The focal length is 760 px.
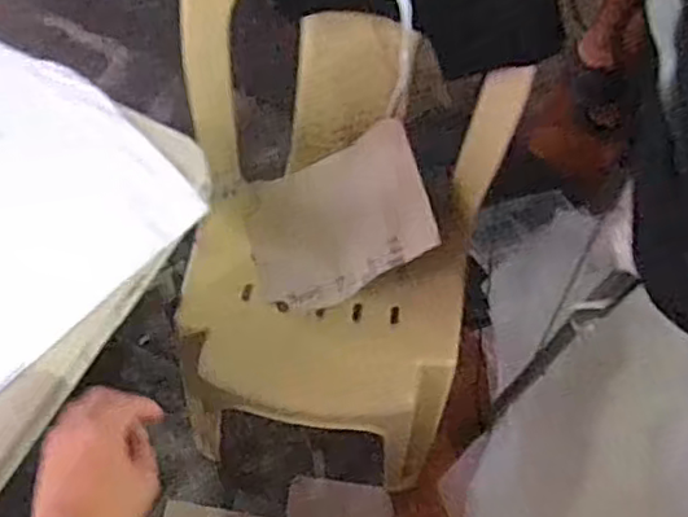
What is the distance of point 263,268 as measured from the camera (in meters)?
1.122

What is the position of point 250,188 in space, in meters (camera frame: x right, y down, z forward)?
(-0.148, -0.103, 1.180)

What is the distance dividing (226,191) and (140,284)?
0.440 meters

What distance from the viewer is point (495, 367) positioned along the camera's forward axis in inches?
57.24

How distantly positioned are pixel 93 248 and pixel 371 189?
1.501 feet

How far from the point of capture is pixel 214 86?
1.035 meters

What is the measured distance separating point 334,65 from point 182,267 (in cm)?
34.7

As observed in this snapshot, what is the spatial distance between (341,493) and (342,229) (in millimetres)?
544

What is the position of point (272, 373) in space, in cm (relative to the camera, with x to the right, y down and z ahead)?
(-10.4, 16.6, 105.4)

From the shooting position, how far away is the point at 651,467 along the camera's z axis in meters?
1.402

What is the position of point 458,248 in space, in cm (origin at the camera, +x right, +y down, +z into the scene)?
(15.3, -0.9, 108.0)

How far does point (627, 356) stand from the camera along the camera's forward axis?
57.73 inches

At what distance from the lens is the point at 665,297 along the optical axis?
74.7 cm

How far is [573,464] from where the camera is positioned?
4.640ft

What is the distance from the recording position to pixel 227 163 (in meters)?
1.129

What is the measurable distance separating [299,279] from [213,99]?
272 millimetres

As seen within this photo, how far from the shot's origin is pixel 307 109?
3.657ft

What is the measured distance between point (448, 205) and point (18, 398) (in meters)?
0.653
